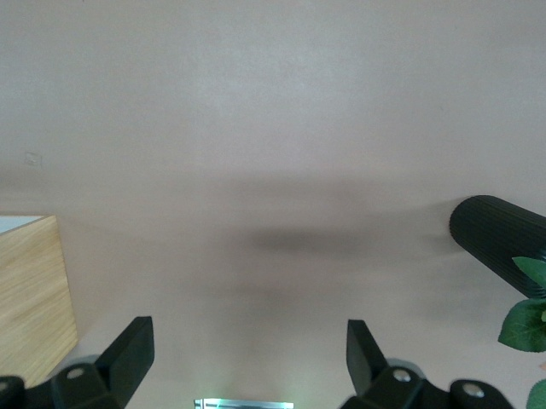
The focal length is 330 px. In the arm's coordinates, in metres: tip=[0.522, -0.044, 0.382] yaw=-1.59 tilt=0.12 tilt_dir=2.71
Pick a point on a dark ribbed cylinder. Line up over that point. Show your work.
Dark ribbed cylinder: at (491, 227)
Going straight down, the gripper lands at: (277, 188)
Gap right in the image ≈ 0.293 m
Gap up in the image ≈ -0.039 m
Image right, in the arm's axes = (cos(yaw), sin(yaw)) = (cos(-1.59), sin(-1.59)) = (-0.019, -1.000)
Image up, in the arm's axes = (-sin(yaw), cos(yaw)) = (1.000, -0.019)
Move = gap right × image right + gap up × image up = 0.293 × (-0.019, -1.000) + (-0.039) × (1.000, -0.019) = (-0.045, -0.292) m
Target = tip + move = (0.522, -0.044) + (-0.045, -0.292) = (0.477, -0.336) m
Distance to move = √((-0.045)² + (-0.292)²) = 0.295 m
Lined up before moving (within 0.02 m)? 0.295 ≥ 0.02, so no
